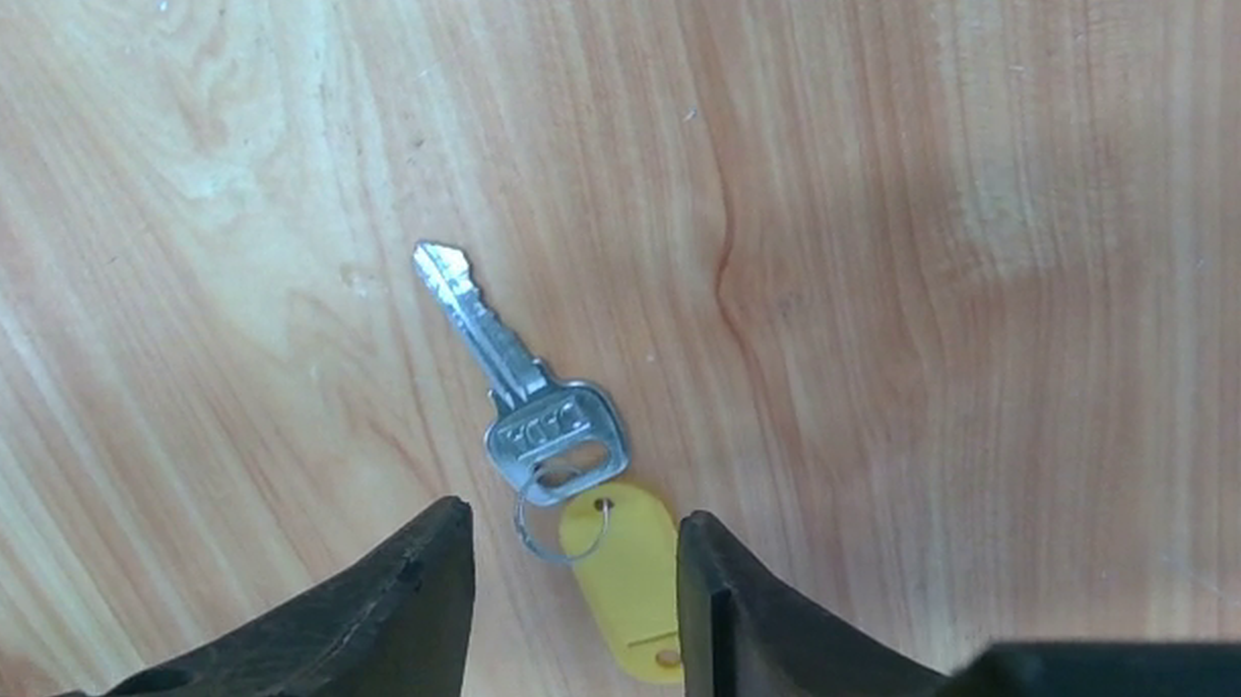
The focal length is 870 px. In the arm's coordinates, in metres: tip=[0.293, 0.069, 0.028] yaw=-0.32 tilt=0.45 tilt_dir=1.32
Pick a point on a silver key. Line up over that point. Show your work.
Silver key: at (539, 395)
Where the gripper would land: (578, 480)
Gap right in the picture ~ -0.007 m
Gap up in the picture ~ 0.017 m
Picture right, in the arm's axes = (cos(yaw), sin(yaw)) = (cos(-0.32), sin(-0.32)) = (0.949, -0.315)
Picture up, in the arm's axes = (-sin(yaw), cos(yaw)) = (0.315, 0.949)
Move = gap right * picture right + gap up * picture up = -0.007 * (0.949, -0.315) + 0.017 * (0.315, 0.949) = (-0.001, 0.018) m
New position = tip + move = (0.293, 0.069) + (-0.001, 0.018) = (0.292, 0.087) m
Distance to move = sqrt((-0.001)**2 + 0.018**2) = 0.018 m
Lined up already (within 0.02 m)? 0.018 < 0.02, so yes
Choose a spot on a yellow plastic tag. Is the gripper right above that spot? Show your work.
Yellow plastic tag: at (622, 586)
Where the gripper would land: (578, 480)
Gap right in the picture ~ 0.009 m
Gap up in the picture ~ -0.023 m
Picture right, in the arm's axes = (cos(yaw), sin(yaw)) = (cos(-0.32), sin(-0.32)) = (0.949, -0.315)
Picture up, in the arm's axes = (-sin(yaw), cos(yaw)) = (0.315, 0.949)
Move = gap right * picture right + gap up * picture up = 0.009 * (0.949, -0.315) + (-0.023) * (0.315, 0.949) = (0.001, -0.025) m
New position = tip + move = (0.293, 0.069) + (0.001, -0.025) = (0.294, 0.044) m
Distance to move = sqrt(0.001**2 + (-0.025)**2) = 0.025 m
Lined up (within 0.02 m)? 0.025 >= 0.02, so no
